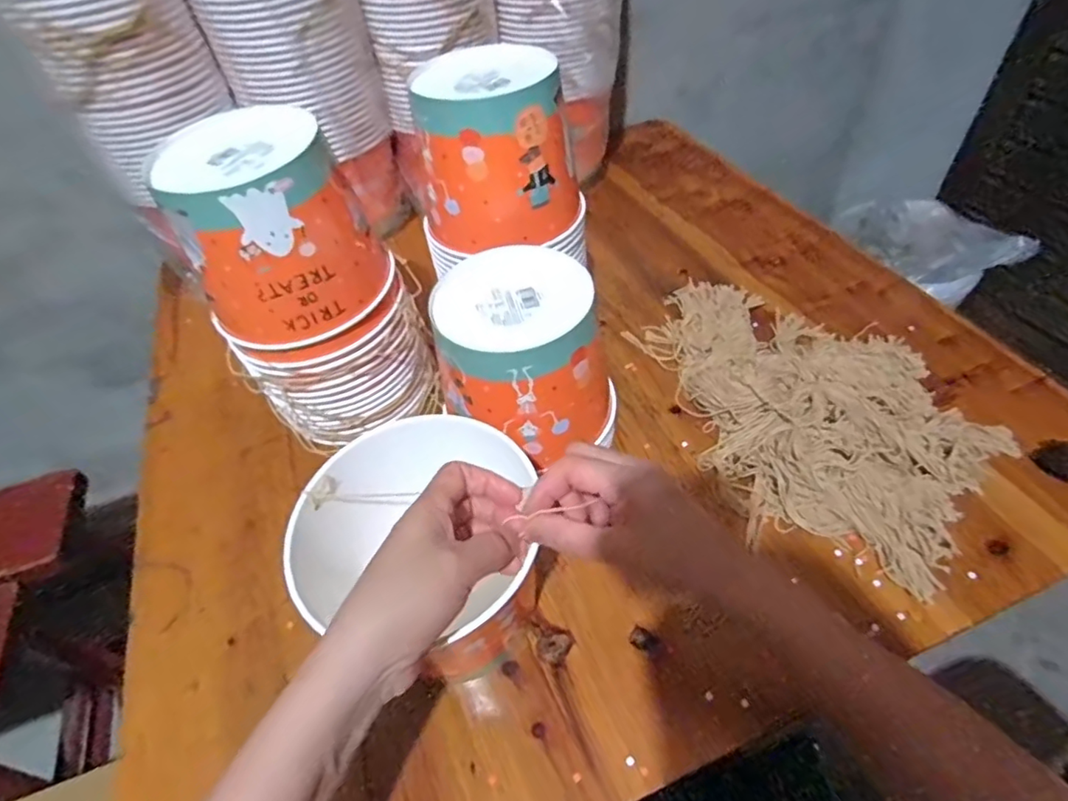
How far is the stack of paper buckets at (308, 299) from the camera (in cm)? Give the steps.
Opposite edges: (217, 114), (373, 428)
True size ≈ 32.2 cm
Size in pixels = √((373 − 217)² + (428 − 114)²) = 351 px
Focal length ≈ 560 px
Depth = focal length × true size ÷ size in pixels = 560 × 32.2 ÷ 351 = 51.4 cm
